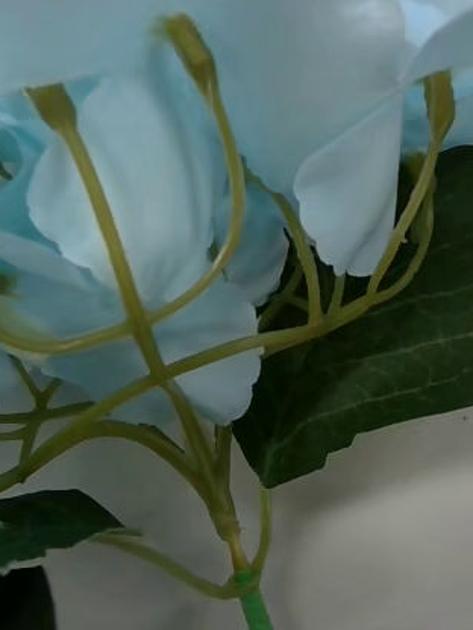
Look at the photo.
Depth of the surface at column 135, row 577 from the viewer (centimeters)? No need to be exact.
Its depth is about 12 cm.
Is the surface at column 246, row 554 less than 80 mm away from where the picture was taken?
No.
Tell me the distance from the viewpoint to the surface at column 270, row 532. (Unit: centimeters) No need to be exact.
Roughly 12 cm from the viewpoint.
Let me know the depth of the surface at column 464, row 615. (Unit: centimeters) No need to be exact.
Looks like 12 cm.
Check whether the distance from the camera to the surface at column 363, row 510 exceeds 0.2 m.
No.
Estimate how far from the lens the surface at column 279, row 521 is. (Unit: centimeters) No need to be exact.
Close to 12 cm.
